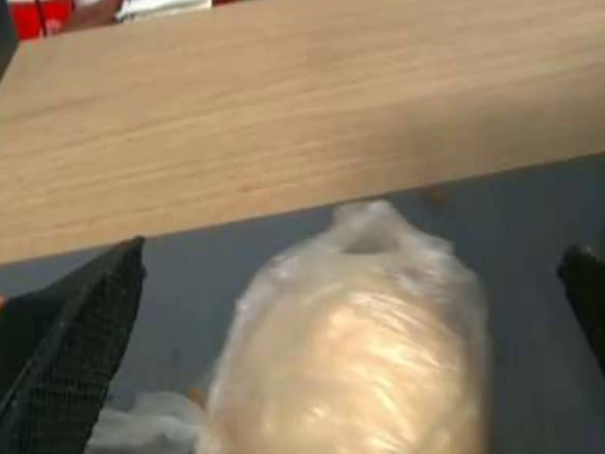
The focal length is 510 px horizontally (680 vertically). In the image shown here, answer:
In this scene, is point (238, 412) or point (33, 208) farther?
point (33, 208)

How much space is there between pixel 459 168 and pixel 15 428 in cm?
22.3

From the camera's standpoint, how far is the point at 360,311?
13.0 cm

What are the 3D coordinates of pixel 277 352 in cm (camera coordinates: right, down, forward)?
(-0.6, 2.4, 12.8)

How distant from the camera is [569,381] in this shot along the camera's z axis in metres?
0.17

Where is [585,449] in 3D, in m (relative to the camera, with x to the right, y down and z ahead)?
(0.088, 0.052, 0.155)

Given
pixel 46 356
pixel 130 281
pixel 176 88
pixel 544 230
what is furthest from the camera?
pixel 176 88

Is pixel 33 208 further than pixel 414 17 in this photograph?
No

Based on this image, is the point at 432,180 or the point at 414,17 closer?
the point at 432,180

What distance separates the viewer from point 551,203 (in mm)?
227

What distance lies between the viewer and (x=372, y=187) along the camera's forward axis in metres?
0.25

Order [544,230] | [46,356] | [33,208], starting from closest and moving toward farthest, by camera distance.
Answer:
[46,356]
[544,230]
[33,208]

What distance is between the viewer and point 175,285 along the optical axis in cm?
22.4

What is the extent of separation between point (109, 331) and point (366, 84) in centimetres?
24.9

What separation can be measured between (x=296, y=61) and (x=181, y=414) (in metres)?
0.23

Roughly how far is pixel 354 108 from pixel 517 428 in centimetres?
17.9

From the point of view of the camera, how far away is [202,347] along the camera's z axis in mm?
200

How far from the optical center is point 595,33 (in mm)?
330

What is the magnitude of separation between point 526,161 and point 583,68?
0.09 metres

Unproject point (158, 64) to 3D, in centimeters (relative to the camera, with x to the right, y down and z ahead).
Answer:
(-10.8, -9.1, 37.9)

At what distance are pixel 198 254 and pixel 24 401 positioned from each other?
0.535 feet

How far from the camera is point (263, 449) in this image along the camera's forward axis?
0.392ft

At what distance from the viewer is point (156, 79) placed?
0.36 m
